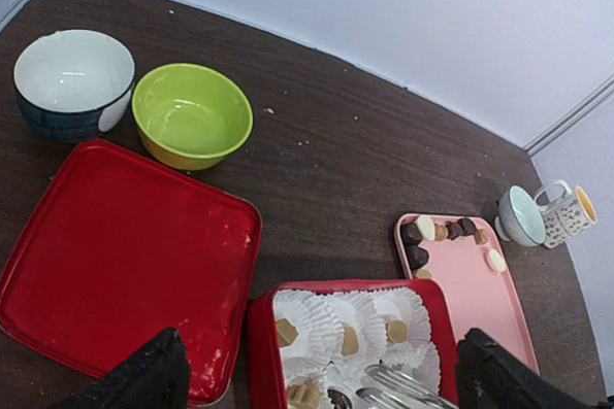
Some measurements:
### To centre the green bowl located at x=192, y=114, which direction would be counterproductive to pan, left or right?
Right

### Between the pink tray located at x=481, y=296 and the image centre, which has the smaller pixel x-coordinate, the object or the centre?
The centre

